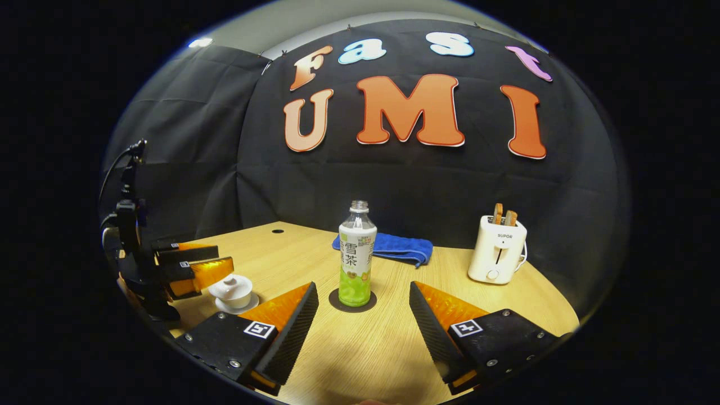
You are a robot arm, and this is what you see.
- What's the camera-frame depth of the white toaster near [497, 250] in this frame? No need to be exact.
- 288 millimeters
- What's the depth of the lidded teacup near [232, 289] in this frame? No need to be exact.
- 197 millimeters
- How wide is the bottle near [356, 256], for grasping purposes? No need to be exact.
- 47 millimeters
